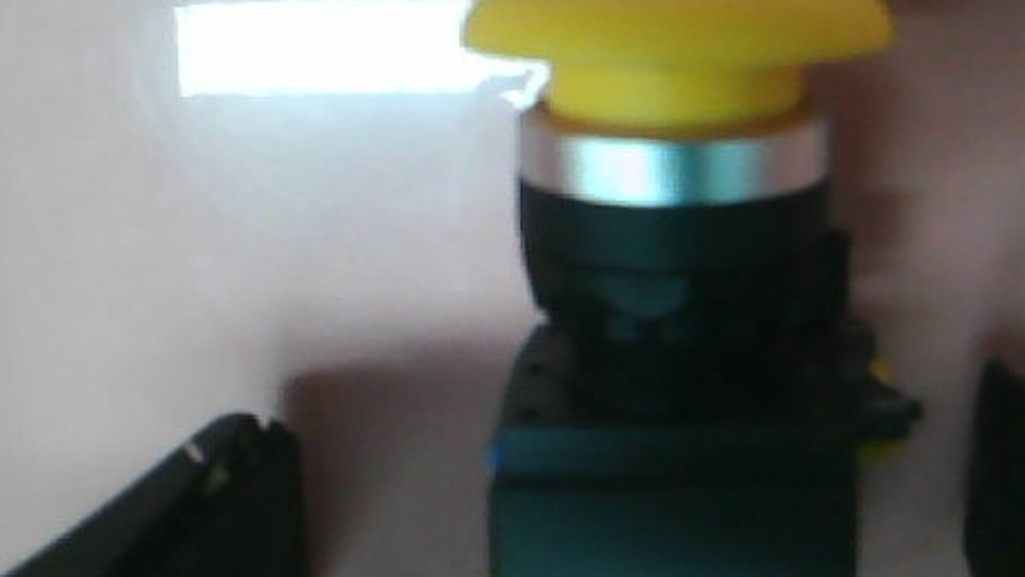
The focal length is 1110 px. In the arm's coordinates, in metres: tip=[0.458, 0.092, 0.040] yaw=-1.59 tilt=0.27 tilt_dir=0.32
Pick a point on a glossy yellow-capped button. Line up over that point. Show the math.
Glossy yellow-capped button: pixel (645, 46)
Going straight down, the gripper lands at: (634, 488)
Offset right in the picture ~ 0.004 m
Offset up in the picture ~ 0.045 m
Picture right, in the arm's axes = (cos(yaw), sin(yaw)) = (cos(-1.59), sin(-1.59)) = (-0.019, -1.000)
Picture up, in the arm's axes = (-sin(yaw), cos(yaw)) = (1.000, -0.019)
Move = offset right * picture right + offset up * picture up = 0.004 * (-0.019, -1.000) + 0.045 * (1.000, -0.019) = (0.045, -0.005) m
Target = tip + move = (0.458, 0.092) + (0.045, -0.005) = (0.503, 0.087) m
Length of the move = sqrt(0.045**2 + (-0.005)**2) = 0.045 m
Already lined up (within 0.02 m)? 0.045 >= 0.02, so no
